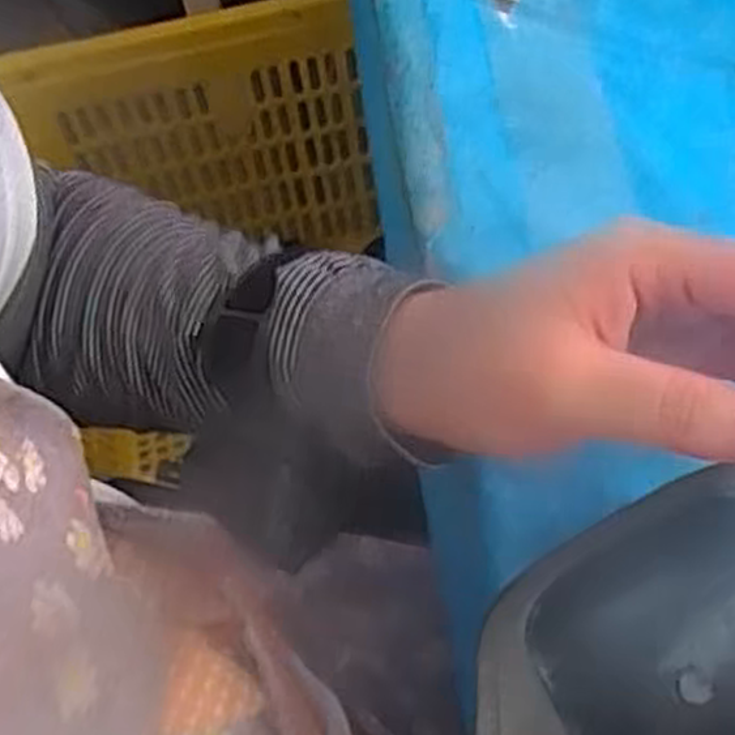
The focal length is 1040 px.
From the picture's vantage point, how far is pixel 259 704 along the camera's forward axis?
411 millimetres

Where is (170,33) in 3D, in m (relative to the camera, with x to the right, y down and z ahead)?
(-0.208, -0.354, 1.080)

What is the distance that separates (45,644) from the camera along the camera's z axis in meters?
0.286

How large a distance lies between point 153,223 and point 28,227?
4.7 centimetres

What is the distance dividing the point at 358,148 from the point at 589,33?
746mm

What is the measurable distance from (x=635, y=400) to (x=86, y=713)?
0.170 meters

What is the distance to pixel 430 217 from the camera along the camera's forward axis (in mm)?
422

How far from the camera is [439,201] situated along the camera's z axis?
1.382 feet

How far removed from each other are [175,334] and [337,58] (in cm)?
76.8

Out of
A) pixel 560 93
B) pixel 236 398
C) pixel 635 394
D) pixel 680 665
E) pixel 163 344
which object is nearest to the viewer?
pixel 635 394

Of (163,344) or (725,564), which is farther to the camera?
(163,344)

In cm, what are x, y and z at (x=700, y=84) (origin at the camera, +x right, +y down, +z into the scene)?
(15.0, -12.7, 45.4)

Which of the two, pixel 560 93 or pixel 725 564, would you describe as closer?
pixel 725 564

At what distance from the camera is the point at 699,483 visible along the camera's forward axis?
0.321 meters

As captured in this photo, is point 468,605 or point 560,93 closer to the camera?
point 560,93

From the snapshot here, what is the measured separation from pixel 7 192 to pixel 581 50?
26.6 centimetres

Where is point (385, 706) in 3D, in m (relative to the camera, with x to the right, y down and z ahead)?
(0.010, 0.167, 0.540)

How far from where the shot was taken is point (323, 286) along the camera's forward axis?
1.091 ft

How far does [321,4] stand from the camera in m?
1.018

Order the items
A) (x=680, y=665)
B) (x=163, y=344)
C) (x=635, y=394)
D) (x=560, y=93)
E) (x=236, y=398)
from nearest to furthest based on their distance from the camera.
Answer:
(x=635, y=394)
(x=680, y=665)
(x=163, y=344)
(x=560, y=93)
(x=236, y=398)

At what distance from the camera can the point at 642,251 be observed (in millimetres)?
273

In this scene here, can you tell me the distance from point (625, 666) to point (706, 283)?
126 mm

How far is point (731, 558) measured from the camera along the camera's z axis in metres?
0.329
